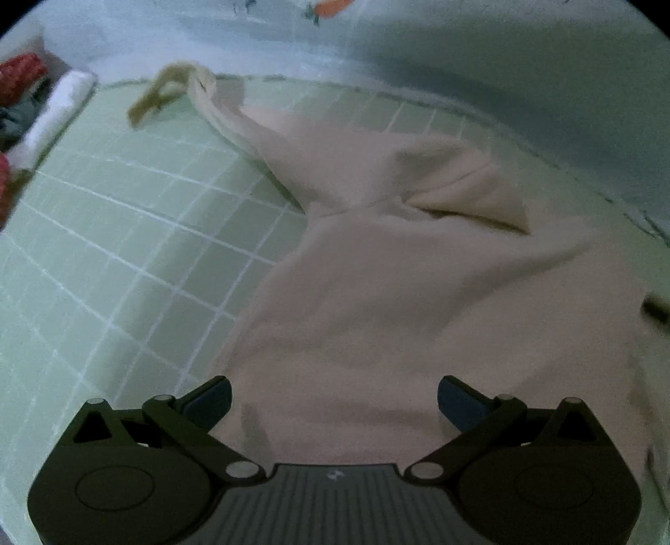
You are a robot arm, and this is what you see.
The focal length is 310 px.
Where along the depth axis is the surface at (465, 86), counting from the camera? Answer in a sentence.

The surface at (465, 86) has a depth from the camera of 11.0 inches.

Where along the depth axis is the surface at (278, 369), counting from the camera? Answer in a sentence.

The surface at (278, 369) has a depth from the camera of 6.4 inches.

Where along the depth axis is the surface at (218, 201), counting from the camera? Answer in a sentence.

The surface at (218, 201) has a depth from the camera of 8.3 inches.

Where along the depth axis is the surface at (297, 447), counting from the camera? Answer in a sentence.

The surface at (297, 447) has a depth from the camera of 5.7 inches.

